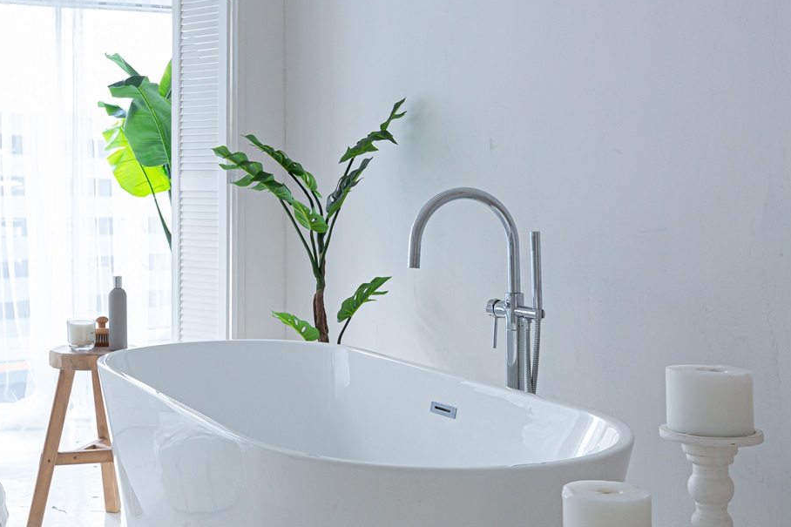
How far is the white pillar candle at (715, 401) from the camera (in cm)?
167.5
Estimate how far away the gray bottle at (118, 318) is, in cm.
354.9
